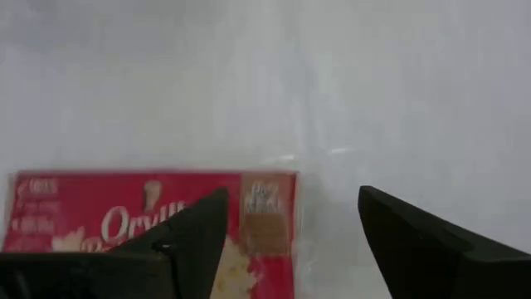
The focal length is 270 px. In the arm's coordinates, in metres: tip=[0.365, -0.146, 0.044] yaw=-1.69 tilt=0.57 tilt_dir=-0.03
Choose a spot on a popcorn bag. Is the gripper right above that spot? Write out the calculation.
Popcorn bag: at (81, 211)
Spot straight below the gripper: (290, 198)
Offset right in the image ≈ -0.112 m
Offset up in the image ≈ -0.008 m
Image right, in the arm's axes = (cos(yaw), sin(yaw)) = (cos(-1.69), sin(-1.69)) = (-0.119, -0.993)
Image up, in the arm's axes = (-sin(yaw), cos(yaw)) = (0.993, -0.119)
Move = offset right × image right + offset up × image up = -0.112 × (-0.119, -0.993) + (-0.008) × (0.993, -0.119) = (0.005, 0.112) m
Goal = tip + move = (0.365, -0.146) + (0.005, 0.112) = (0.370, -0.034) m
Distance to move = √(0.005² + 0.112²) = 0.112 m
Lined up (within 0.02 m)? 0.112 ≥ 0.02, so no
